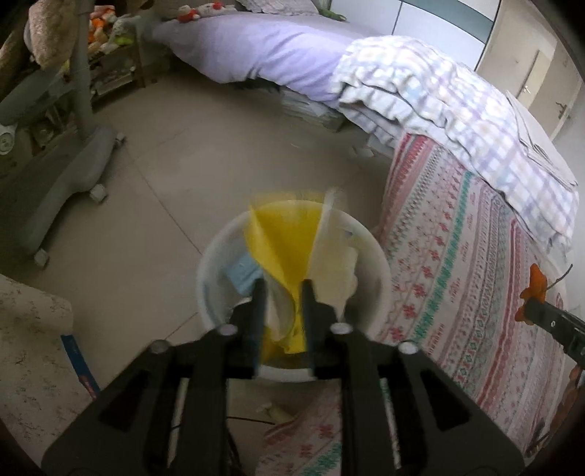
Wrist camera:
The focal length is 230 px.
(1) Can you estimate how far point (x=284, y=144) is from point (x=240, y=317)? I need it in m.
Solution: roughly 0.755 m
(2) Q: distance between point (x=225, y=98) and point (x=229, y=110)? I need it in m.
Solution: roughly 0.127 m
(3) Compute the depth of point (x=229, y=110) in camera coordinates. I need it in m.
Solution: roughly 0.845 m
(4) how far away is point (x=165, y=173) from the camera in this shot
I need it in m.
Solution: roughly 0.634 m
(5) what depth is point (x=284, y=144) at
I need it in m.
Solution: roughly 0.760 m
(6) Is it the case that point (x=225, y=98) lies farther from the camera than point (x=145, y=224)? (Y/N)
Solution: Y
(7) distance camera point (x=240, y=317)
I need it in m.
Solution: roughly 0.086 m
